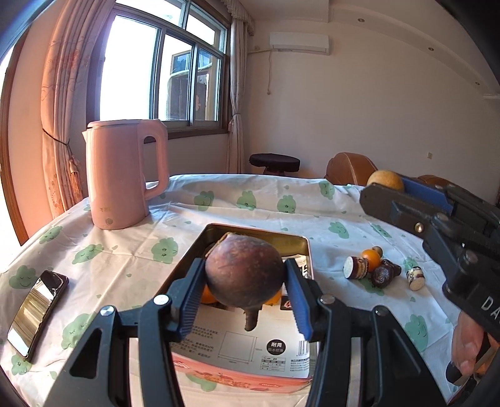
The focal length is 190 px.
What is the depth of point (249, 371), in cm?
13.0
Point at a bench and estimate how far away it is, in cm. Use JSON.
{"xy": [274, 161], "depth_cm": 201.6}
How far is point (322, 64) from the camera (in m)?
1.772
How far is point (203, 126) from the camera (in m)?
1.867
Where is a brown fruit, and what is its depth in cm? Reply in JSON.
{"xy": [245, 274], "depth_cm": 9.5}
